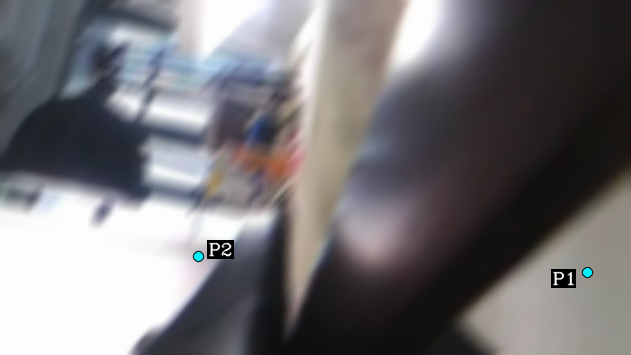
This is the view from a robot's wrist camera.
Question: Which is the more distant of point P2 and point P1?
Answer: Point P2

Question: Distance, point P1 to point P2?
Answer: 3.6 m

